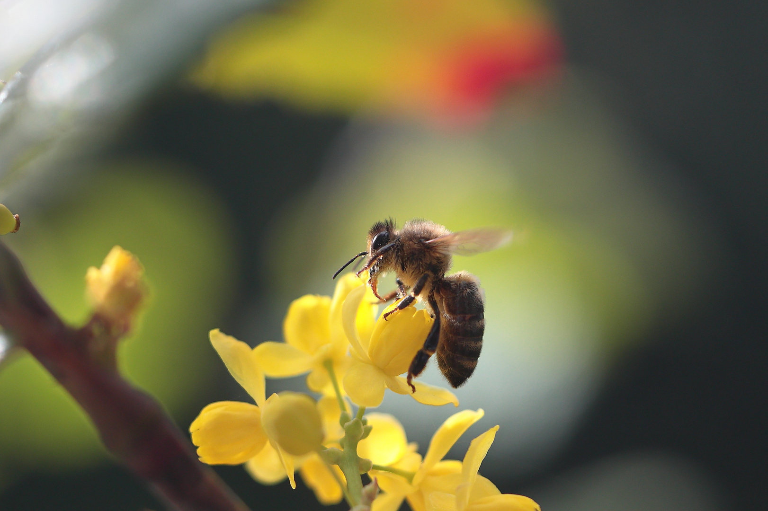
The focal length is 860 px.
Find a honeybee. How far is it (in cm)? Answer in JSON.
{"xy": [434, 287], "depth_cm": 7.4}
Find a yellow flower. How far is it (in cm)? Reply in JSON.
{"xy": [248, 421], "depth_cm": 5.7}
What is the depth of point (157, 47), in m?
0.054
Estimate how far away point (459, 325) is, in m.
0.070
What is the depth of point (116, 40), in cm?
5.3
